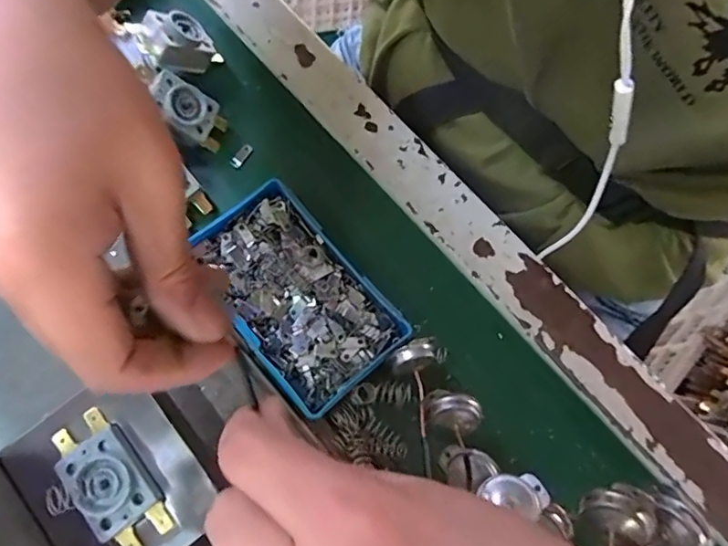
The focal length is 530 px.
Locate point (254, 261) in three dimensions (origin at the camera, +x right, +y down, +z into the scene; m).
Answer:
(-0.061, -0.006, 0.291)

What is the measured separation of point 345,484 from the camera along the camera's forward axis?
0.440ft

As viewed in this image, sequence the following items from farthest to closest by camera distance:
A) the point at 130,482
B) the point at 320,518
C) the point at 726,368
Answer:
the point at 726,368, the point at 130,482, the point at 320,518

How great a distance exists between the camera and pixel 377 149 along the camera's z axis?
327 mm

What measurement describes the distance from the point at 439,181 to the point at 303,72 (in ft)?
0.364

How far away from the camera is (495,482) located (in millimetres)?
256

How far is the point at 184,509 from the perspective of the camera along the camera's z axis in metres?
0.217

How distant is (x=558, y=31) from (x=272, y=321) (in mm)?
200

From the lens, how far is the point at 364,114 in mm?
333

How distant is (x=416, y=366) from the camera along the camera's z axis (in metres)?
0.277

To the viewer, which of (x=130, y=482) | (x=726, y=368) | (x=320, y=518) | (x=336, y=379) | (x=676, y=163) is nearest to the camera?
(x=320, y=518)

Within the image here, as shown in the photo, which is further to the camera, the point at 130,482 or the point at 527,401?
the point at 527,401

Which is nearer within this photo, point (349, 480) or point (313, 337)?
point (349, 480)

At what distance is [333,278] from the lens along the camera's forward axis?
0.962 feet

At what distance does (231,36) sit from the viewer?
0.335 metres

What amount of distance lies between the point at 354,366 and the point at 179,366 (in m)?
0.131

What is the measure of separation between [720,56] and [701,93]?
17 mm

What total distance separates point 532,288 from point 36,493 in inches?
10.56

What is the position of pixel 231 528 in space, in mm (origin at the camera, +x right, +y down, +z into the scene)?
(-37, 71, 145)

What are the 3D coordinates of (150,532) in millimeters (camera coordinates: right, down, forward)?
(-89, 108, 214)

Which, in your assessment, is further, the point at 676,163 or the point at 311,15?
the point at 311,15

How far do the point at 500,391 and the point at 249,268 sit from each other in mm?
154

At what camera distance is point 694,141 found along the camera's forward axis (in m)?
0.232
